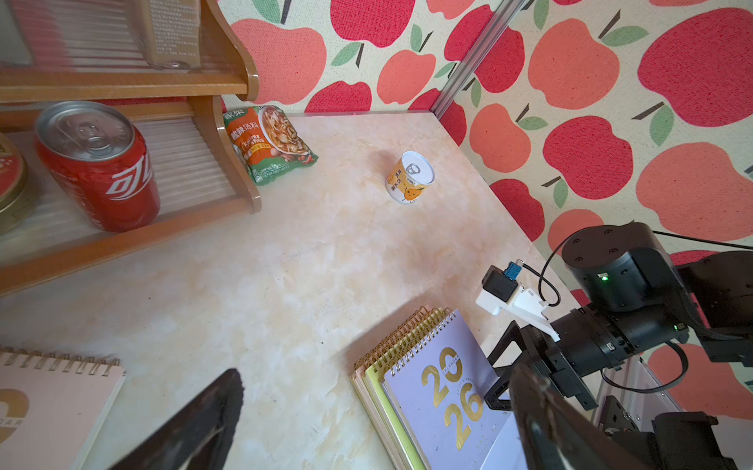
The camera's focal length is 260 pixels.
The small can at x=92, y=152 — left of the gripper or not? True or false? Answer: True.
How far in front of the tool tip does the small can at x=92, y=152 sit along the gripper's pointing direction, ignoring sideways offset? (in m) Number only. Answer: 0.140
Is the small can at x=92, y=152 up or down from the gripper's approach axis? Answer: up
